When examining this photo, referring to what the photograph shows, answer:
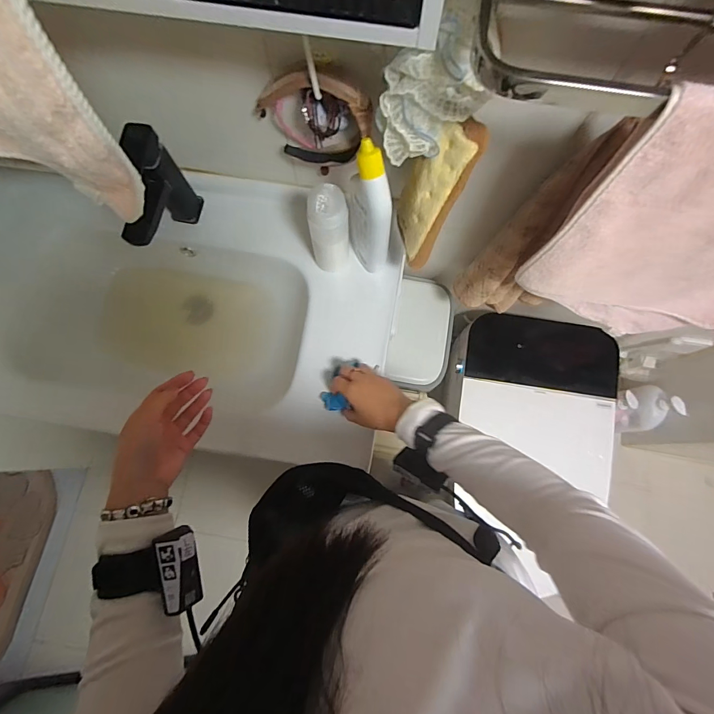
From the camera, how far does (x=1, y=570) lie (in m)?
1.199

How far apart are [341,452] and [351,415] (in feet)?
0.217

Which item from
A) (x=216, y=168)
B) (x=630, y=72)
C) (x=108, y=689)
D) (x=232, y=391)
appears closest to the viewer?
(x=108, y=689)

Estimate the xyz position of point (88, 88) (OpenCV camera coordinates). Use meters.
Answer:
(-0.350, -0.350, 0.505)

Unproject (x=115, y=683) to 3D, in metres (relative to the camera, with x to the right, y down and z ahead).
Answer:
(-0.200, 0.271, 0.321)

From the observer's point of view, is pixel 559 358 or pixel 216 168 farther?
pixel 559 358

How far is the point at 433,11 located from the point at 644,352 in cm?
123.1

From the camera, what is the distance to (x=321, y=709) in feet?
0.615

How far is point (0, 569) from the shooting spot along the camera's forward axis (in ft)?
3.941

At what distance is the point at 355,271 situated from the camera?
68.7 cm

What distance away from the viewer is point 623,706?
0.160 meters

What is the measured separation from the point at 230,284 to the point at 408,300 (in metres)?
0.394

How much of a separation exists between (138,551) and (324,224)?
0.433 meters

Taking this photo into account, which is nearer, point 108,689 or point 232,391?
point 108,689

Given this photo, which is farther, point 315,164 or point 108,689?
point 315,164

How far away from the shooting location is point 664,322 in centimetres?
60.5

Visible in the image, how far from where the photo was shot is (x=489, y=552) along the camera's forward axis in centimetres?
42.8

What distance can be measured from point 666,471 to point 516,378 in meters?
0.686

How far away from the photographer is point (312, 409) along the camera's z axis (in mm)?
629

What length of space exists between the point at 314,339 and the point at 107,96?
1.433ft

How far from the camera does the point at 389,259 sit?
675 millimetres

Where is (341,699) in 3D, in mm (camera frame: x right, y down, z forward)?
(-8, 167, 189)

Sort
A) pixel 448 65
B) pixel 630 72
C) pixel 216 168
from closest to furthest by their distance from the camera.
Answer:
pixel 448 65 < pixel 630 72 < pixel 216 168
